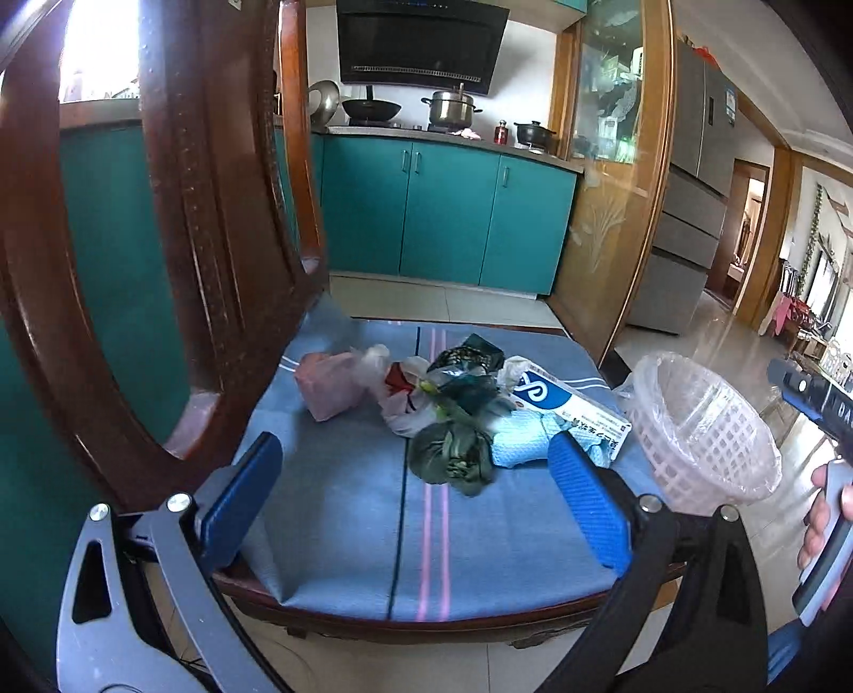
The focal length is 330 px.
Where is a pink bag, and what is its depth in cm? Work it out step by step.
Location: (330, 391)
Endpoints: (301, 393), (353, 371)
Apparent size = √((353 - 301)² + (393 - 371)²) = 56 px
True size ≈ 5.2 cm
Distance = focal length × true size / apparent size = 330 × 5.2 / 56 = 30.6 cm
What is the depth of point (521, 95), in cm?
152.3
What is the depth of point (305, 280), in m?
0.367
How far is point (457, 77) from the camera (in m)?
1.433
